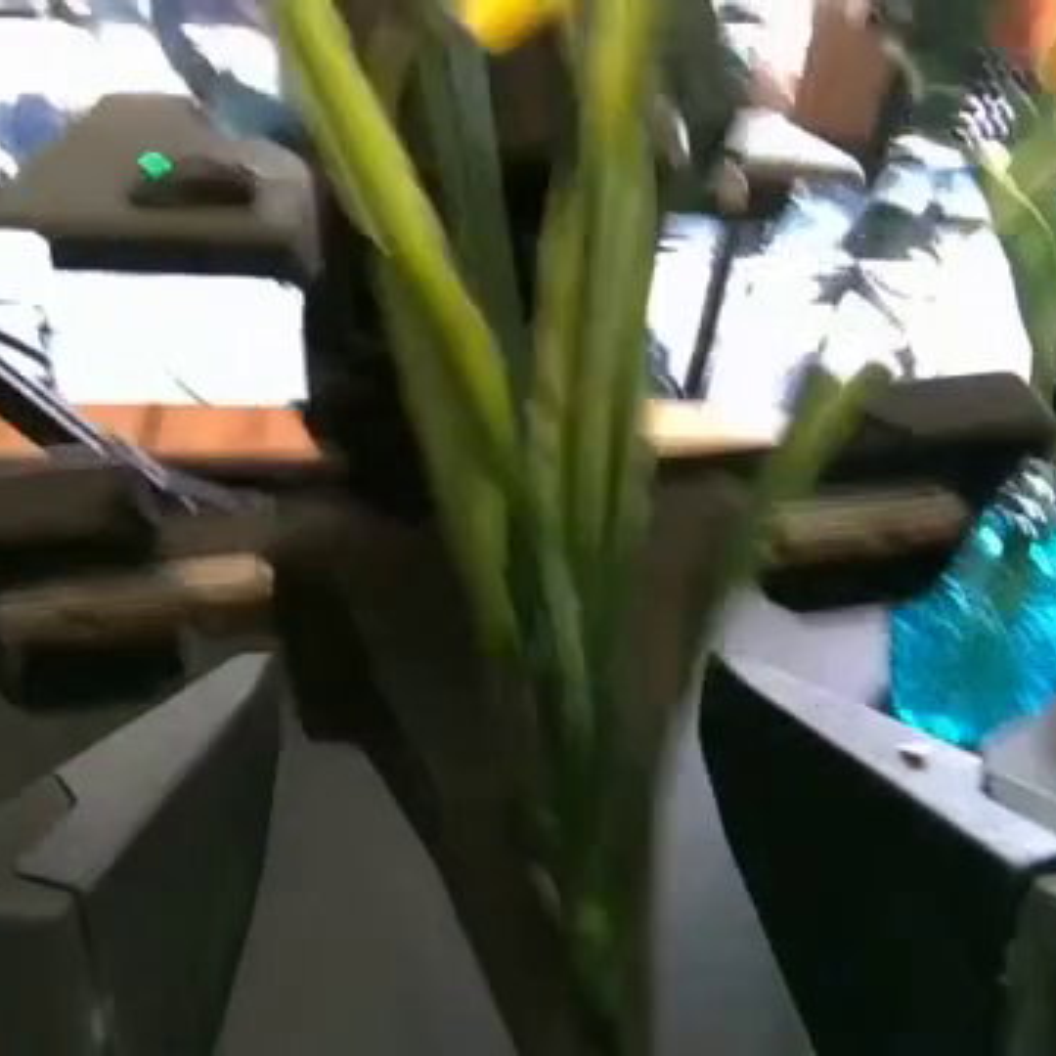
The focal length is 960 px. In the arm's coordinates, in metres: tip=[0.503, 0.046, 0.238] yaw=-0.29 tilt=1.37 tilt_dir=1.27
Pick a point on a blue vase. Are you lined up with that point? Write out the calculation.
Blue vase: pixel (1004, 632)
Spot straight below the gripper: (481, 846)
Offset right in the picture ~ 0.252 m
Offset up in the picture ~ 0.239 m
Picture right, in the arm's axes = (cos(yaw), sin(yaw)) = (cos(-0.29), sin(-0.29)) = (0.958, -0.286)
Picture up, in the arm's axes = (-sin(yaw), cos(yaw)) = (0.286, 0.958)
Move = offset right * picture right + offset up * picture up = 0.252 * (0.958, -0.286) + 0.239 * (0.286, 0.958) = (0.310, 0.157) m
Goal = tip + move = (0.503, 0.046) + (0.310, 0.157) = (0.813, 0.203) m
Length of the move = sqrt(0.310**2 + 0.157**2) = 0.347 m
Lined up (within 0.02 m)? 0.347 >= 0.02, so no
